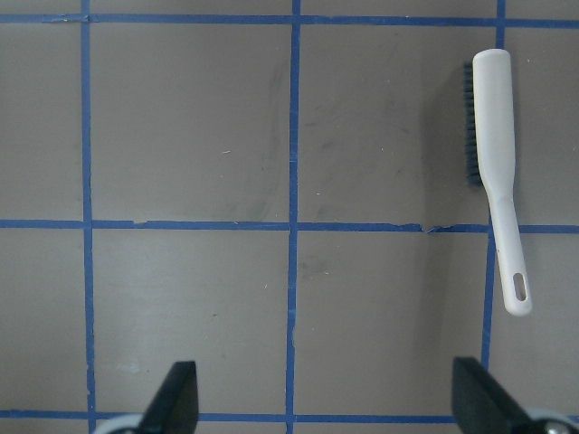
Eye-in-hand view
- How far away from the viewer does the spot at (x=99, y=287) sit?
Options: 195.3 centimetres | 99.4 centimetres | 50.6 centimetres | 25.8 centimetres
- 50.6 centimetres
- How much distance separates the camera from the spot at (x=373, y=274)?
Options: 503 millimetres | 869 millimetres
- 503 millimetres
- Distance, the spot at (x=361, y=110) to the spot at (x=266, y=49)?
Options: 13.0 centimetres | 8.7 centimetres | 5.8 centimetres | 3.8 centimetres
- 13.0 centimetres
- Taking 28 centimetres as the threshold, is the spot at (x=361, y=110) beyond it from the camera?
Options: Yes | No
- Yes
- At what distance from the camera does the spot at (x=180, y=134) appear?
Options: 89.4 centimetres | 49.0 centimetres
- 49.0 centimetres
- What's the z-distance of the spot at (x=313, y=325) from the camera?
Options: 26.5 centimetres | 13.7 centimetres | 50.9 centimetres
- 50.9 centimetres
